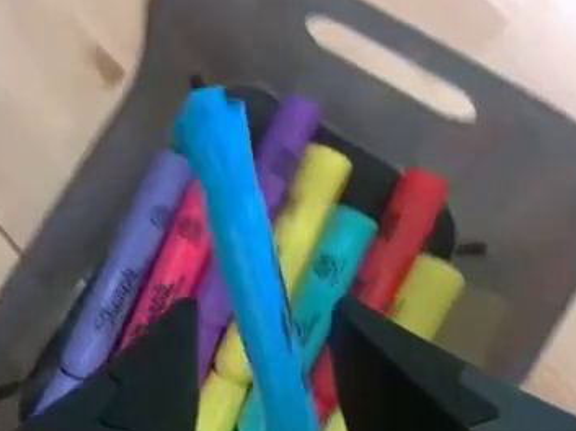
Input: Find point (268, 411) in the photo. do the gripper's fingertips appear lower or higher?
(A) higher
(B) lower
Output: A
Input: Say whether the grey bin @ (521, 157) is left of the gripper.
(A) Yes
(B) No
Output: B
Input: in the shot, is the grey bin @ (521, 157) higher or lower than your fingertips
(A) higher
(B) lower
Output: A
